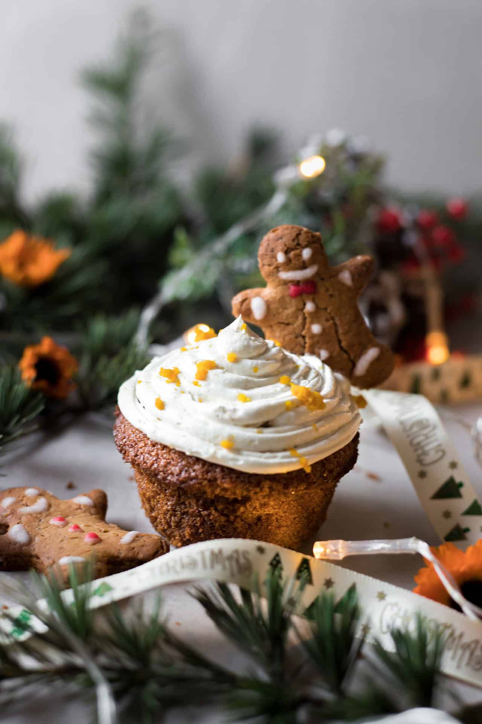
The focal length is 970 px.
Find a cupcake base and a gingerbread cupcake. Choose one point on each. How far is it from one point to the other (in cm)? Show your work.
Cupcake base: pixel (229, 493), depth ≈ 27.4 cm
Gingerbread cupcake: pixel (238, 439), depth ≈ 26.9 cm
Offset in the image plane ≈ 1.6 cm
Depth offset = 27.4 - 26.9 = 0.5 cm
Distance = √(offset in the image plane² + depth offset²) = √(1.6² + 0.5²) = 1.7 cm
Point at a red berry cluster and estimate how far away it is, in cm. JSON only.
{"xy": [426, 233], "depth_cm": 49.7}
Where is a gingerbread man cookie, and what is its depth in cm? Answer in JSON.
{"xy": [315, 305], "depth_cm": 31.4}
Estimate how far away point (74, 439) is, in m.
0.360
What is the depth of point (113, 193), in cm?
51.8
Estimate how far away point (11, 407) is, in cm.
33.0
